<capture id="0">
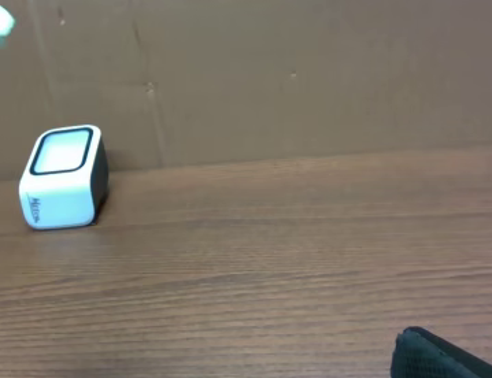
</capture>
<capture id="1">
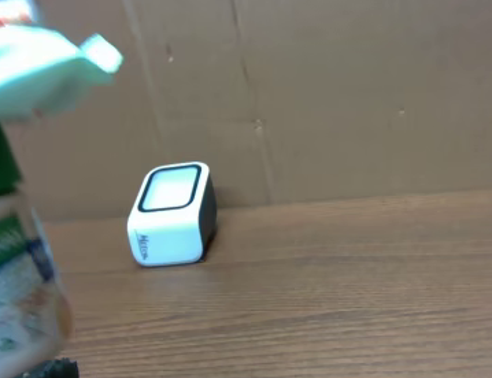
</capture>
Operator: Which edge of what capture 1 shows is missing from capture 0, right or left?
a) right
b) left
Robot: b
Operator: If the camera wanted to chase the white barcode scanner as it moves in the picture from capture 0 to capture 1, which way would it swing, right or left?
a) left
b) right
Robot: b
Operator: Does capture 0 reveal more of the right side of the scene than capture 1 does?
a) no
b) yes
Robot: b
